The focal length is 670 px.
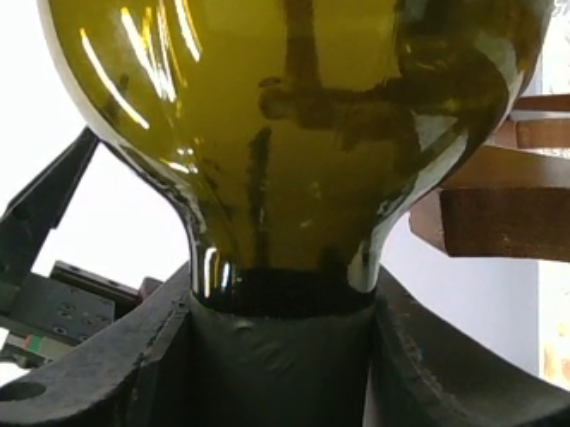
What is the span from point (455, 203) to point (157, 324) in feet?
0.235

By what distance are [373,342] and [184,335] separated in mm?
30

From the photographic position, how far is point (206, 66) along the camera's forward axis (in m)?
0.085

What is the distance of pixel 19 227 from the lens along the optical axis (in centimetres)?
26.5

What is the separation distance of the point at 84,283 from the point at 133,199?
0.357 meters

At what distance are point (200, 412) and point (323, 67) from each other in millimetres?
59

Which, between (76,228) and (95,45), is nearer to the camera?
(95,45)

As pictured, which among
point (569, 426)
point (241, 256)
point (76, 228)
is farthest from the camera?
point (76, 228)

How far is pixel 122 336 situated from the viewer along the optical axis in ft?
0.315

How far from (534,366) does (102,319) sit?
60.5cm

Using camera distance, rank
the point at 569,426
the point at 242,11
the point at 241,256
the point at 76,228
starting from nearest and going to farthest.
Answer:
the point at 569,426
the point at 242,11
the point at 241,256
the point at 76,228

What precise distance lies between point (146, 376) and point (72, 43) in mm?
47

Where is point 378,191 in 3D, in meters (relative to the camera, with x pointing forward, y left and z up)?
(0.098, -0.014, 0.003)

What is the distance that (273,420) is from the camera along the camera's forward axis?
0.105 metres

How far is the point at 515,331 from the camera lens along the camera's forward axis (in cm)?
74.5

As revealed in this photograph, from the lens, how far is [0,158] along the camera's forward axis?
2.147 ft

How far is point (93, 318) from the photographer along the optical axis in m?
0.273

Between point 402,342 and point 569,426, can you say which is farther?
point 402,342

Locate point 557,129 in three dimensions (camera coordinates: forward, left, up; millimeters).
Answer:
(322, -131, 41)

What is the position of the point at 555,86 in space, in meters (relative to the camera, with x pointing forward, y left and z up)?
(0.589, -0.239, 0.113)

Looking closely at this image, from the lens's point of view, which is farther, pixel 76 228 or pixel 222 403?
pixel 76 228

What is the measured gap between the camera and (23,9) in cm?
62.6

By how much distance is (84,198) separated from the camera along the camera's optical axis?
26.39 inches
